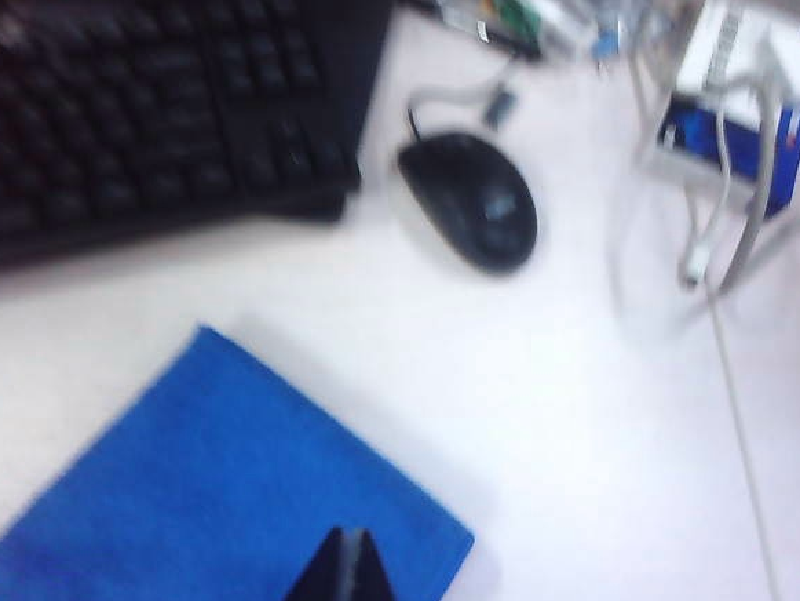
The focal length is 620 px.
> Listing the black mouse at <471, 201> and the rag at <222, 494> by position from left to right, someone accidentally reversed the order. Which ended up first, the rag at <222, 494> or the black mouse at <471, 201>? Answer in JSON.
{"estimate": "the black mouse"}
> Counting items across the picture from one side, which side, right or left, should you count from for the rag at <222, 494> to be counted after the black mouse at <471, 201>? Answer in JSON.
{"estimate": "right"}
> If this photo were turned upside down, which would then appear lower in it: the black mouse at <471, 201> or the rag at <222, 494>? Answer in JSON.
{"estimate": "the black mouse"}
